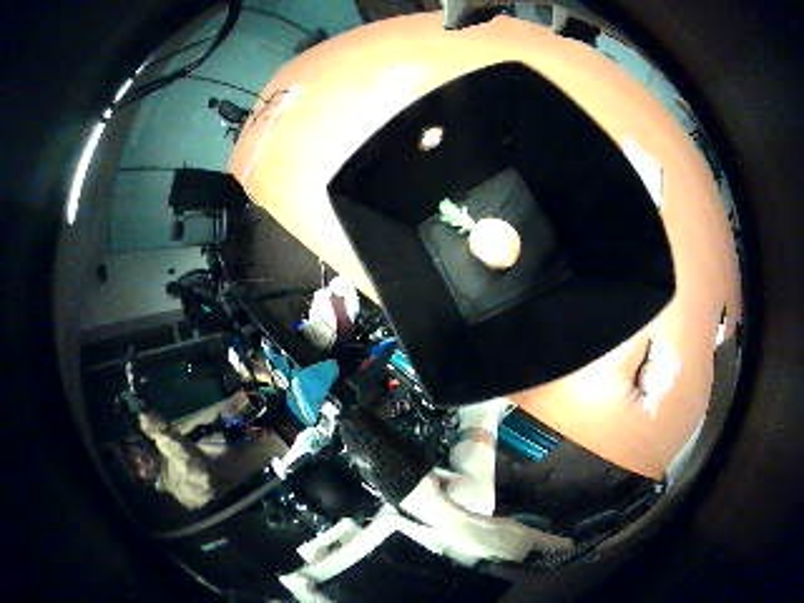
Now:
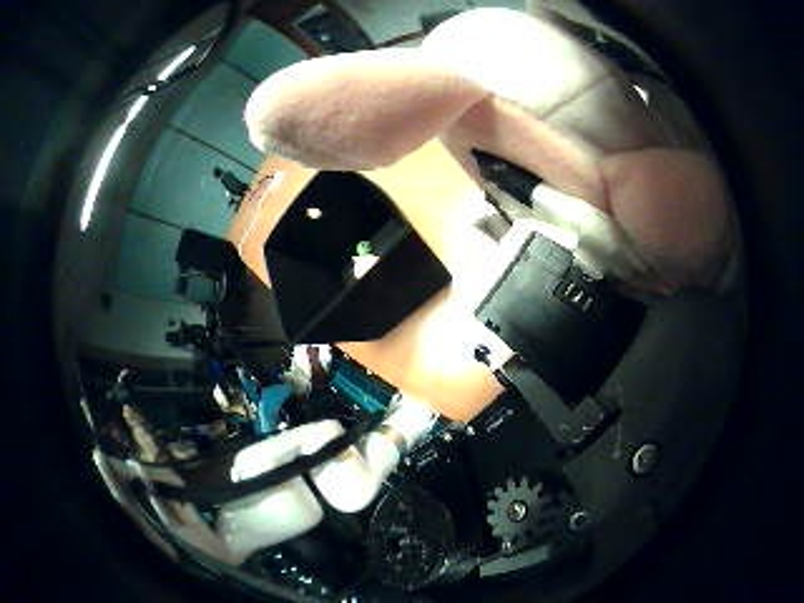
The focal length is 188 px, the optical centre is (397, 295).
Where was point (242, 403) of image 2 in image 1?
[265, 369]
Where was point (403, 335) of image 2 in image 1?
hidden
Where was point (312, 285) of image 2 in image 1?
[407, 257]
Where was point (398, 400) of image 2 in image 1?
hidden
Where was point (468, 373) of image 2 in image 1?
hidden
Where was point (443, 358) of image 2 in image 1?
hidden
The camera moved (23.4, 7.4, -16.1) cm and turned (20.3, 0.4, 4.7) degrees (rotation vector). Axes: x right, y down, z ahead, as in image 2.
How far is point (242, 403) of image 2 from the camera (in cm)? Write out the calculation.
In image 1: (265, 369)
Lens distortion: too large to triangulate
Depth by eye: about 71.6 cm
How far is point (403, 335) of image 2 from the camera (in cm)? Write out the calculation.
In image 1: hidden, so can't triangulate
Depth by eye: about 50.4 cm
